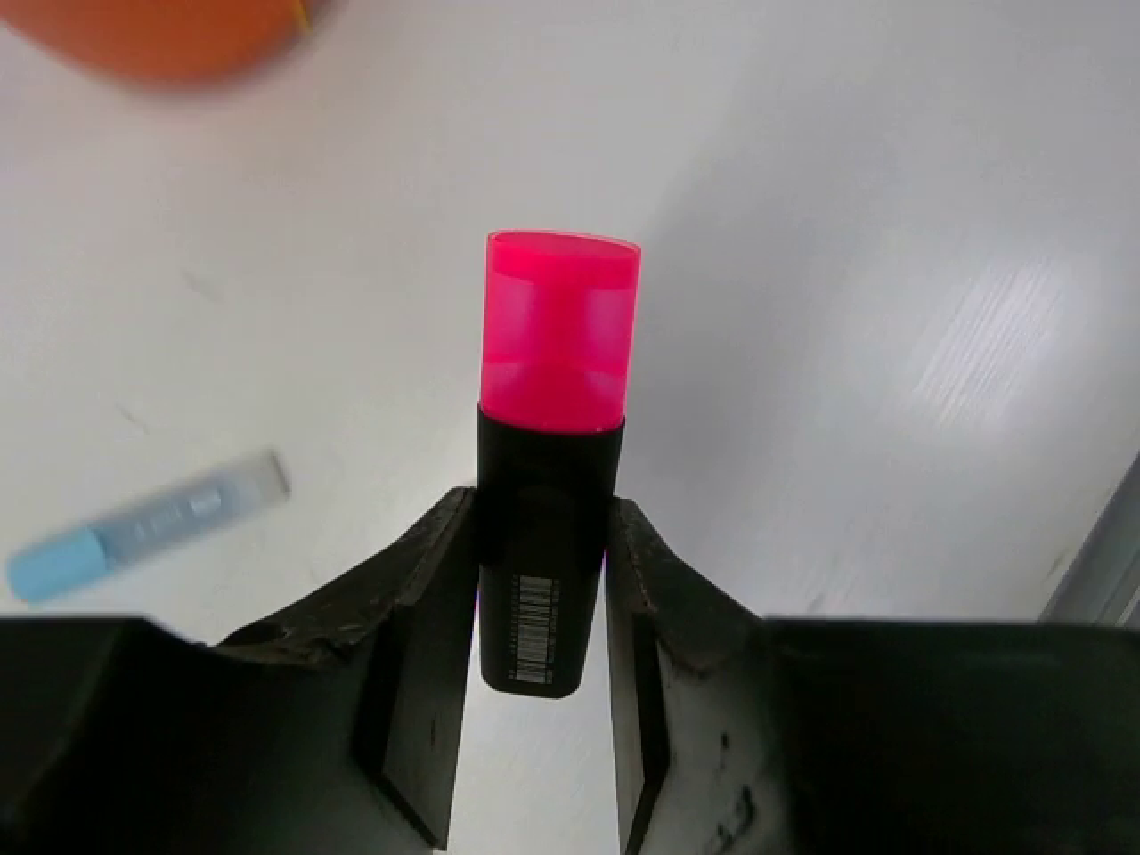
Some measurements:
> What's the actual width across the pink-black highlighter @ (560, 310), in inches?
roughly 1.0 inches
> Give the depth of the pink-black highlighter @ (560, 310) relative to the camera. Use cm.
Somewhere near 11.6 centimetres.
